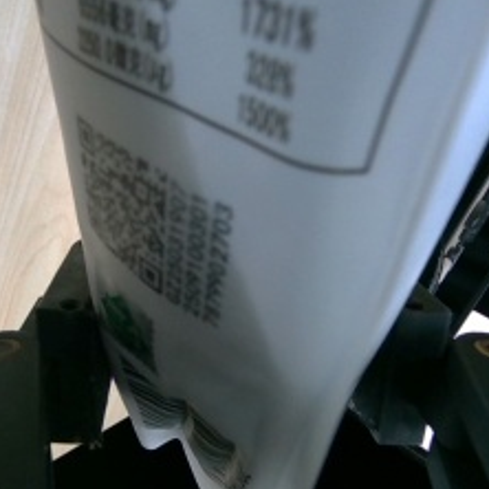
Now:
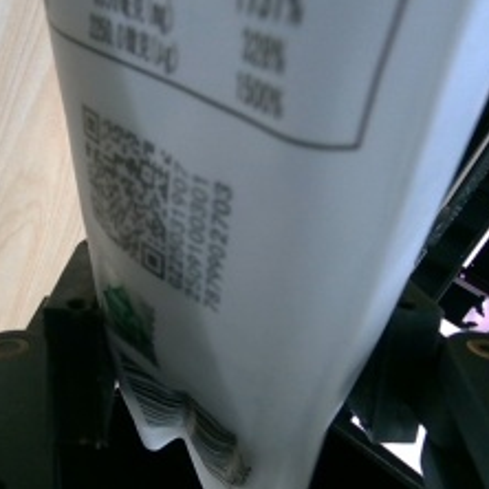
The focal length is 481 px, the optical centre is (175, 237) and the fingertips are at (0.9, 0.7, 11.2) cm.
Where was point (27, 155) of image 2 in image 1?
[51, 168]
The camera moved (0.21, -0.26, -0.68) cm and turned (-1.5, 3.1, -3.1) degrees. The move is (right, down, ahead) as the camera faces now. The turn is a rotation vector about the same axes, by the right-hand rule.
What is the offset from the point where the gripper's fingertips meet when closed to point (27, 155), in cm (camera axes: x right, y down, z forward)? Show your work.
In image 1: (51, 168)
Lens distortion: small
With the camera's turn undone = (51, 168) rotated by (1.5, -3.1, 3.1) degrees = (27, 146)
Disparity in y = 146 − 155 = -9 px, too small to triangulate
Depth by eye ≈ 23.6 cm
Right of the camera = (x − centre x) × depth / focal length = (27 − 175) × 23.6 / 481 = -7.3 cm
Down from the camera = (y − centre y) × depth / focal length = (155 − 237) × 23.6 / 481 = -4.0 cm
Offset = (right, down, depth) − fingertips = (-7.3, -4.0, 23.6) − (0.9, 0.7, 11.2) = (-8.2, -4.7, 12.4) cm
If I closed now, would that point be between the fingertips? no
